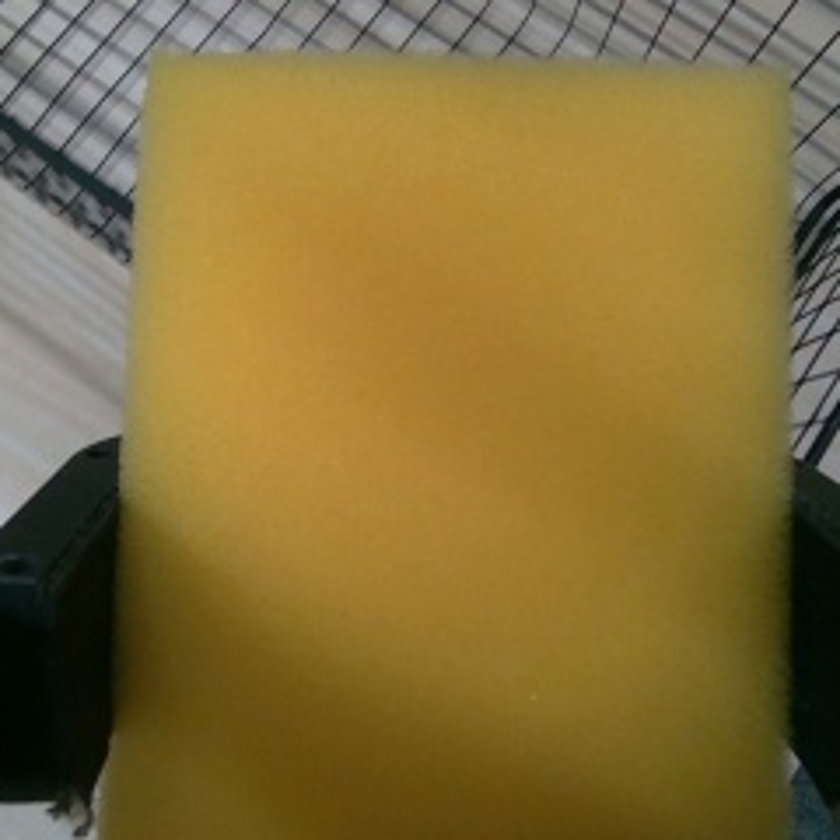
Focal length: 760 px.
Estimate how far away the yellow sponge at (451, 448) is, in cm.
7.6
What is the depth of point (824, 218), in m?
0.230
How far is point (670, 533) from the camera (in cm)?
7.4
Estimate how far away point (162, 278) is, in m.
0.076
